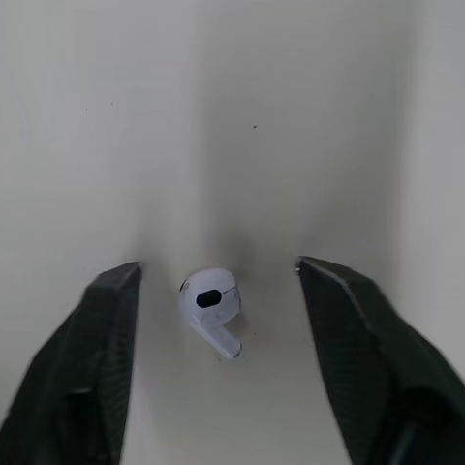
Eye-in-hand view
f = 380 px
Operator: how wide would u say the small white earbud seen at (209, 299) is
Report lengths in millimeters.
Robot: Approximately 15 millimeters
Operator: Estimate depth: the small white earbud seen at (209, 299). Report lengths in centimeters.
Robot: Approximately 10.1 centimeters
